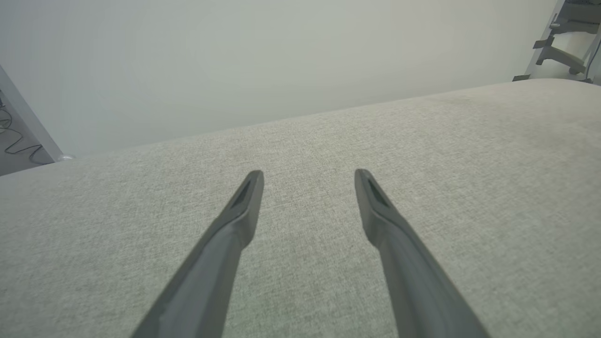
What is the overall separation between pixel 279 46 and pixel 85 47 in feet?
1.029

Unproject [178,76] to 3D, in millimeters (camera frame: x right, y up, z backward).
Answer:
(-218, 152, -407)

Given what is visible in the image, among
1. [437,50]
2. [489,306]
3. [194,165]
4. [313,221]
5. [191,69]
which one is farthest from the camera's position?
[437,50]

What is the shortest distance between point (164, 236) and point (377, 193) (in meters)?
0.125

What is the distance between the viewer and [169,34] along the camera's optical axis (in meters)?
0.367

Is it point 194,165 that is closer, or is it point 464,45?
point 194,165

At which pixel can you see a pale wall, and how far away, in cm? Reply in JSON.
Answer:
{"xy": [282, 60], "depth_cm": 43.2}

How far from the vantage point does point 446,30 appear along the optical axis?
0.473 m

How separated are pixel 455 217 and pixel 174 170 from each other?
0.683ft

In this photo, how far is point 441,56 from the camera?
0.505 metres

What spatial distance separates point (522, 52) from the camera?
1.830 feet

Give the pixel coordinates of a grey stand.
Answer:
(563, 27)

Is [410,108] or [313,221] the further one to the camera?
[410,108]

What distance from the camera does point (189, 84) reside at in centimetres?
41.8

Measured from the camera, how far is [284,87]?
46.1 cm

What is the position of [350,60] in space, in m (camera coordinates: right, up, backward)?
(0.102, 0.204, -0.461)

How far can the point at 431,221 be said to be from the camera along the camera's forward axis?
0.134m

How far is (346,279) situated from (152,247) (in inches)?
4.30

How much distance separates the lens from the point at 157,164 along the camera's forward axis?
203mm
